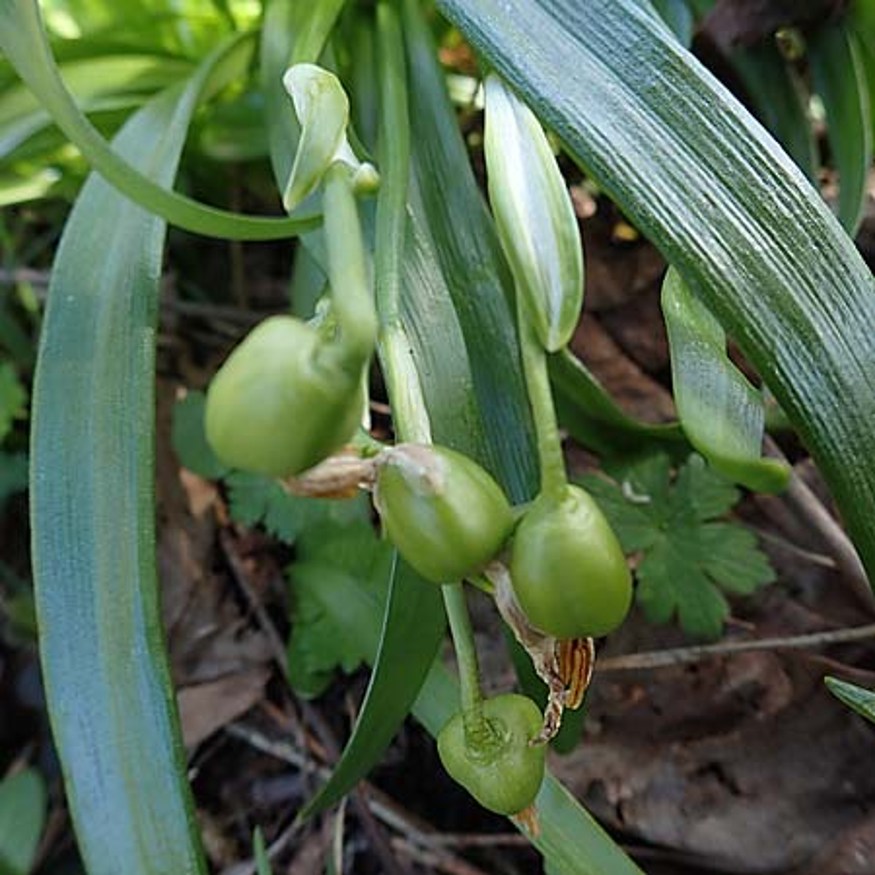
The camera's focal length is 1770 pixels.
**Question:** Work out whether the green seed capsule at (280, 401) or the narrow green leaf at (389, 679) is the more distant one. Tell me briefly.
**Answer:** The narrow green leaf is more distant.

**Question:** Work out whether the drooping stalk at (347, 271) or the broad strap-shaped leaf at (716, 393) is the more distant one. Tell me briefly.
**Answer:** The broad strap-shaped leaf is more distant.

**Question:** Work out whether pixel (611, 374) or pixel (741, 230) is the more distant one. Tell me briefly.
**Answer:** Pixel (611, 374) is more distant.

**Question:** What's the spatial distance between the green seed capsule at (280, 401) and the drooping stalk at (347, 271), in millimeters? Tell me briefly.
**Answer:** My estimate is 13mm.

